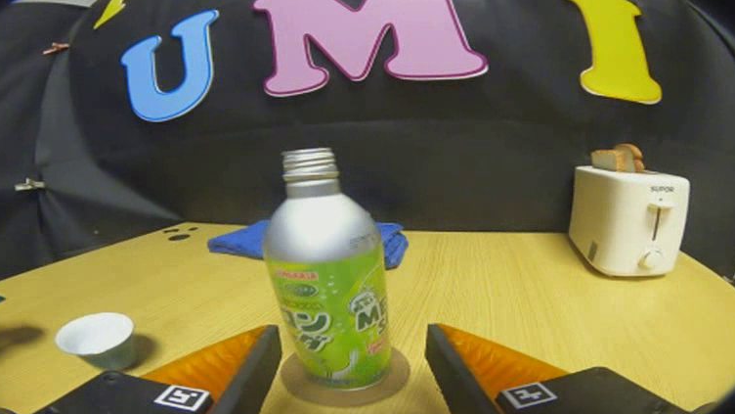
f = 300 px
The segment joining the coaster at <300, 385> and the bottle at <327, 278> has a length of 4.4in.
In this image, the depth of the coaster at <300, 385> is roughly 6.7in.
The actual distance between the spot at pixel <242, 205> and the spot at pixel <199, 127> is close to 8.9in.
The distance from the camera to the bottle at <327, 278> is 5.4in.
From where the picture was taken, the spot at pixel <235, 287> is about 13.3in away.
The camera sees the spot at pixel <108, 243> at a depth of 23.1in.
